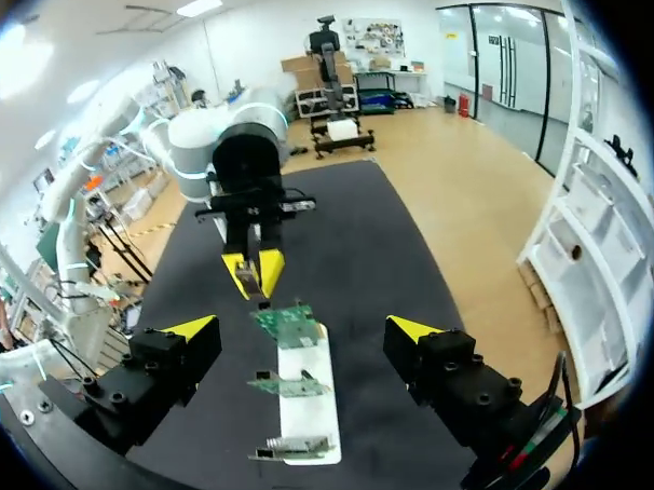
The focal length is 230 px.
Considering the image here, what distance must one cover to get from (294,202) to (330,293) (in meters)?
0.214

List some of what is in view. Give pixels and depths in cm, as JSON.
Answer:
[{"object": "stand", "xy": [304, 410], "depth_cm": 26.1}]

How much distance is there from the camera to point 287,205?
24.0 centimetres

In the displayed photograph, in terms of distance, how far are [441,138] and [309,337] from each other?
9.967 ft

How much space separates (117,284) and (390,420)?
2505 millimetres

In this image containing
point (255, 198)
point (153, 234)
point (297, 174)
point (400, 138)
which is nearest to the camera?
point (255, 198)

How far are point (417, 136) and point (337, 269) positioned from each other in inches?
110.00

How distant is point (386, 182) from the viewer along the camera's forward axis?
61.4 cm

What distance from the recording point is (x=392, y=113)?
3.242m

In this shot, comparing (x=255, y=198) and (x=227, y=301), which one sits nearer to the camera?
(x=255, y=198)

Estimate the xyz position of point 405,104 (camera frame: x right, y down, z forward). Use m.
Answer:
(1.457, -2.507, 3.359)

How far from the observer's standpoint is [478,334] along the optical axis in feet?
3.066

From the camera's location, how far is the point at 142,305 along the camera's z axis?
418mm

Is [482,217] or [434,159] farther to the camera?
[434,159]

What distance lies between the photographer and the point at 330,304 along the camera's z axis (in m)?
0.388

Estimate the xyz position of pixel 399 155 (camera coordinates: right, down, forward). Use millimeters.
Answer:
(787, -938, 2211)

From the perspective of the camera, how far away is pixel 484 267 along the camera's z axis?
47.03 inches

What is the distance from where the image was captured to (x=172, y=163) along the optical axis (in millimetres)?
354
